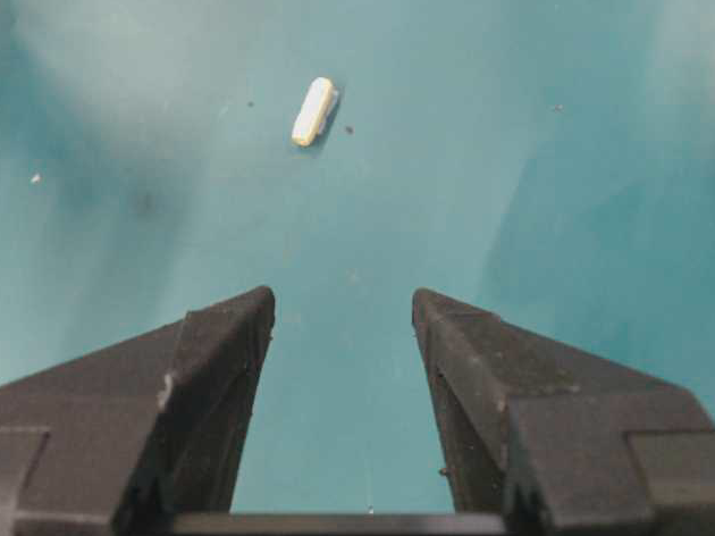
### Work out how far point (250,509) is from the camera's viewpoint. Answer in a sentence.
Seen from the camera, point (250,509) lies at a depth of 23.2 cm.

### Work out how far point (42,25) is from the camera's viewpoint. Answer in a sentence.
Seen from the camera, point (42,25) lies at a depth of 27.5 cm.

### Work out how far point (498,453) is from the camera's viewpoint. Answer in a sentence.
Seen from the camera, point (498,453) lies at a depth of 8.9 cm.

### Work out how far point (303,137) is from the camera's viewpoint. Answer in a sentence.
Seen from the camera, point (303,137) lies at a depth of 25.4 cm.

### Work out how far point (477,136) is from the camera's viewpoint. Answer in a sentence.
Seen from the camera, point (477,136) lies at a depth of 26.0 cm.

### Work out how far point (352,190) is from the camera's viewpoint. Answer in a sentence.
Seen from the camera, point (352,190) lies at a depth of 25.6 cm.

